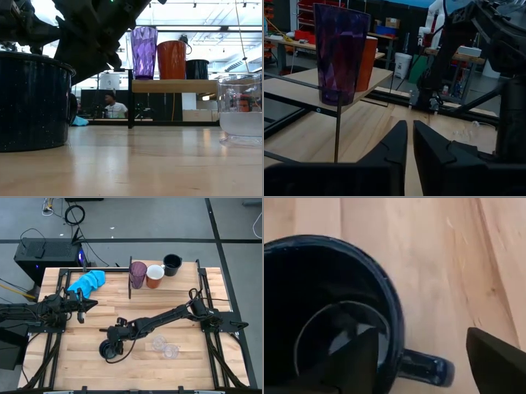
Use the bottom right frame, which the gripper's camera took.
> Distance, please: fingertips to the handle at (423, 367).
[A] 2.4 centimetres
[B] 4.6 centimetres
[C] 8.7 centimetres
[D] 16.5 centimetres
[A]
